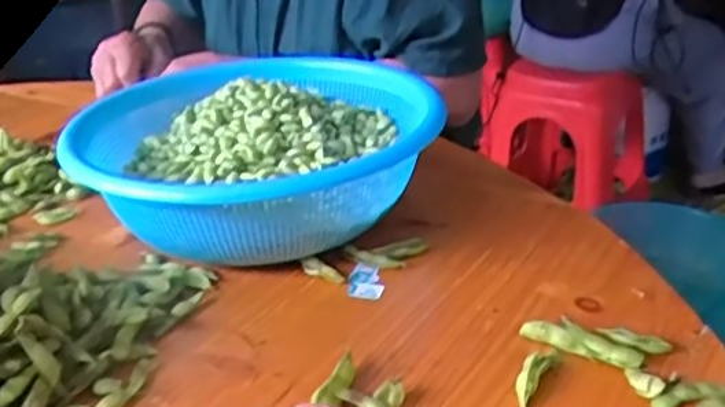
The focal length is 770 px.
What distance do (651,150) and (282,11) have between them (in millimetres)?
1721

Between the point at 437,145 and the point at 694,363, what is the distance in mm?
355

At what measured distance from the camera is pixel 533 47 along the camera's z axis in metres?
1.96

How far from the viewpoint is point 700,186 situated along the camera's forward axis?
8.005 ft

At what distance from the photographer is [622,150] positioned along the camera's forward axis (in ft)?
7.10

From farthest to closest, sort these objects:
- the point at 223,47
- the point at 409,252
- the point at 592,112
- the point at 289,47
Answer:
1. the point at 592,112
2. the point at 223,47
3. the point at 289,47
4. the point at 409,252

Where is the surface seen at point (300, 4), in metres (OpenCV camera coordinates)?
(-0.067, -0.212, 0.824)

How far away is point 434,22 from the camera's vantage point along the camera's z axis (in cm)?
72.9

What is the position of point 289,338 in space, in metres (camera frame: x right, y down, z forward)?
(-0.046, 0.085, 0.486)

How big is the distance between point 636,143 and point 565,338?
72.92 inches

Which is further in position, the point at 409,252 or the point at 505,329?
the point at 409,252

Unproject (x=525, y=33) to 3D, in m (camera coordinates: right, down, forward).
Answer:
(0.407, -0.424, 1.932)

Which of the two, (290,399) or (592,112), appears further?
(592,112)

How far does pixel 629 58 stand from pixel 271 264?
1.58 meters

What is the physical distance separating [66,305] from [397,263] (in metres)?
0.22

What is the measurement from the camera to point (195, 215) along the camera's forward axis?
501mm

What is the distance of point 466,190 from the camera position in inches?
26.63

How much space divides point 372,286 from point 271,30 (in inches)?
16.72

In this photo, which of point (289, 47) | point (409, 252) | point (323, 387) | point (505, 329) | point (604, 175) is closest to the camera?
point (323, 387)

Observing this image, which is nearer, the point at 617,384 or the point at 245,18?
the point at 617,384

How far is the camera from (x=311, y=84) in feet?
2.36

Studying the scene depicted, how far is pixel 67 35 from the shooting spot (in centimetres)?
210.6

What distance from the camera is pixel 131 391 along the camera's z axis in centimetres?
44.4
